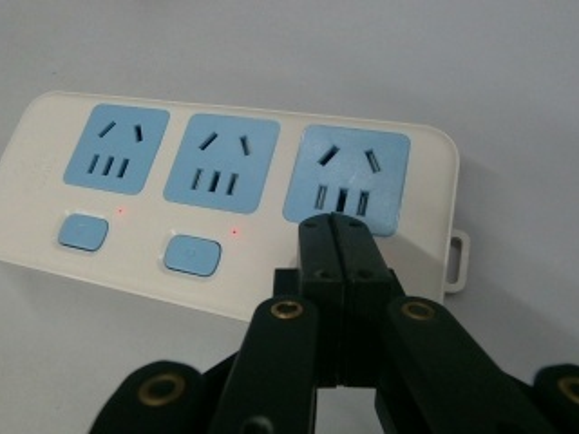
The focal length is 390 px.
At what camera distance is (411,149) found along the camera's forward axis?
0.12 m

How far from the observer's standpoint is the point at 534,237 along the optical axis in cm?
13.1

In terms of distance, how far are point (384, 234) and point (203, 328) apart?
7.4 cm

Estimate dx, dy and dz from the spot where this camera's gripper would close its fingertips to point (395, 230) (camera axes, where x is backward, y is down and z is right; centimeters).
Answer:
(0.0, -0.3, 2.2)

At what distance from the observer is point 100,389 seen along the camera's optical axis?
0.14 m

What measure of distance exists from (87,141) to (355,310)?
122mm

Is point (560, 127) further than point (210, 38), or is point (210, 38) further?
point (210, 38)

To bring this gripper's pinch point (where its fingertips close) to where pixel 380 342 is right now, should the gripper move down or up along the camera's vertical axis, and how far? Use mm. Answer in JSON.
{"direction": "down", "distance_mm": 17}

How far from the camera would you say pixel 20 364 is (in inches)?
5.94

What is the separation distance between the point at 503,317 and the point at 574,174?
0.06 meters

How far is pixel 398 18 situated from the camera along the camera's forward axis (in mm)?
171

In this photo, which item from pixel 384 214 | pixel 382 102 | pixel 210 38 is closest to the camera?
pixel 384 214

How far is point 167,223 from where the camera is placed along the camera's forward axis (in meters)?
0.13

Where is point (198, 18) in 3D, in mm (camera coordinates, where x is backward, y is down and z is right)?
(-197, -100, -46)

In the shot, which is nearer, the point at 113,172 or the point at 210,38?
the point at 113,172

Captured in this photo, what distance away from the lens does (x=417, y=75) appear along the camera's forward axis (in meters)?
0.16

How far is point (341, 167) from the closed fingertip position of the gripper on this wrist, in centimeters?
2.5

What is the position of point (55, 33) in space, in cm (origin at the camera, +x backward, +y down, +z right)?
(-21.5, -10.2, -13.0)

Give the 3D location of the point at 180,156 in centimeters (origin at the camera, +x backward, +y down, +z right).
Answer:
(-13.4, -2.1, -3.7)

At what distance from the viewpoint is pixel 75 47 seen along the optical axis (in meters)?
0.21

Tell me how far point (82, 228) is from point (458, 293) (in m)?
0.13

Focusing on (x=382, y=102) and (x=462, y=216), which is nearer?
(x=462, y=216)

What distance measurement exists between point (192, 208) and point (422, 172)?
72 mm

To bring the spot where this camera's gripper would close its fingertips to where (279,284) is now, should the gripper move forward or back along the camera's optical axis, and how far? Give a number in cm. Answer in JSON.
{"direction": "back", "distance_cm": 2.7}

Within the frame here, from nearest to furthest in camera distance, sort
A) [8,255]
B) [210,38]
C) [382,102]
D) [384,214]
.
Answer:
[384,214], [8,255], [382,102], [210,38]

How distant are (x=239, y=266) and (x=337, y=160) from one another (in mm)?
44

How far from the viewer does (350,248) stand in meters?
0.08
